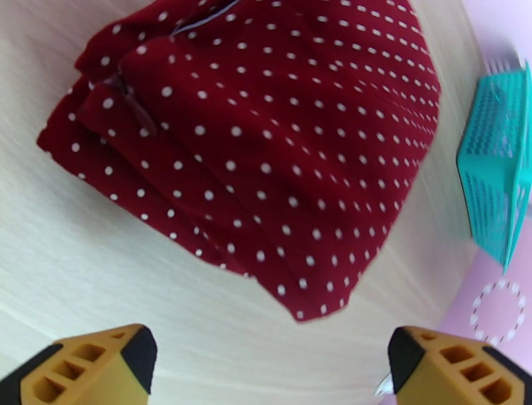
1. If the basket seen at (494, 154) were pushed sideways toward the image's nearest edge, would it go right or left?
right
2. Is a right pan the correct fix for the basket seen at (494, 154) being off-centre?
yes
